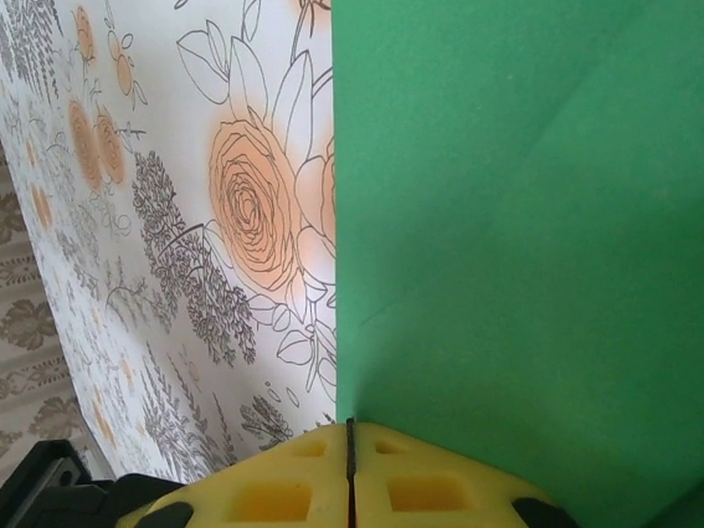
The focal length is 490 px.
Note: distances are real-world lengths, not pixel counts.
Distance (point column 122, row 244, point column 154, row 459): 148 mm
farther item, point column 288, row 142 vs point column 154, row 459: Point column 154, row 459
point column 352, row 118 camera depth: 74 mm
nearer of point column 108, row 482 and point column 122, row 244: Point column 108, row 482
